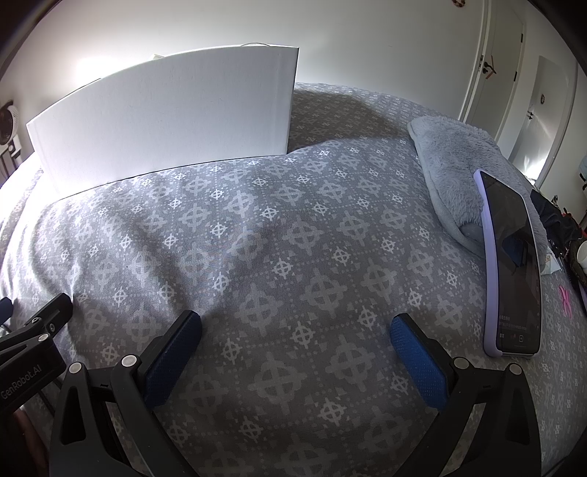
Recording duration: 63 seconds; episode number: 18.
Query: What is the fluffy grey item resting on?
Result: The patterned grey fabric surface.
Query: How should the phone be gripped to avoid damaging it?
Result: Gently by its side edges.
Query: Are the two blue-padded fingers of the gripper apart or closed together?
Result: The two fingers are apart.
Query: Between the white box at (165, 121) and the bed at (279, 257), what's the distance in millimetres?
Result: 173 mm
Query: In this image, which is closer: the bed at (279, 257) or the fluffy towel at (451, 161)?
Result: The bed
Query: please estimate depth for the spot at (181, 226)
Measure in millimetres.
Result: 157 mm
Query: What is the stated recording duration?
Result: The stated recording duration is 63 seconds.
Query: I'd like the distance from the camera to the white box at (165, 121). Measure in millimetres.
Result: 167 mm
